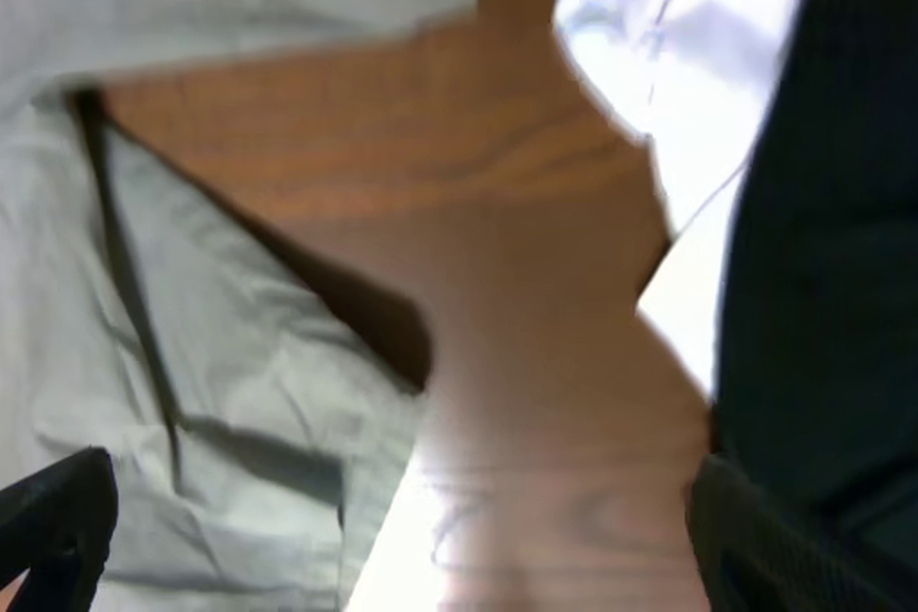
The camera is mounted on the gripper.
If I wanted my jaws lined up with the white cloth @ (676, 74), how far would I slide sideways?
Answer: From here, 14cm right.
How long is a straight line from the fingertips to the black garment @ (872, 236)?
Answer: It measures 29cm.
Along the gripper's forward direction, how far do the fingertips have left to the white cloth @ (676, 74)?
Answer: About 24cm, forward only.
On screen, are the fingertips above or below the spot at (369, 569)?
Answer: The fingertips appear above the spot at (369, 569) in the picture.
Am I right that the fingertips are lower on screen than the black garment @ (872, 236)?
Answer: Yes.
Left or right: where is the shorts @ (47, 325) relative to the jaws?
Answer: Left, as far as I can tell.
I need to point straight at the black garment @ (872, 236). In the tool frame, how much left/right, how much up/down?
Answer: It's 22cm right and 2cm down in the gripper's frame.
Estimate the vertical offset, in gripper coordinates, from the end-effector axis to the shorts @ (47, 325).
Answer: In the gripper's own frame, the vertical correction needed to align with the shorts @ (47, 325) is 10cm down.
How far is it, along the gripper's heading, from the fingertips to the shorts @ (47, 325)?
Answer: 24cm from the fingertips.
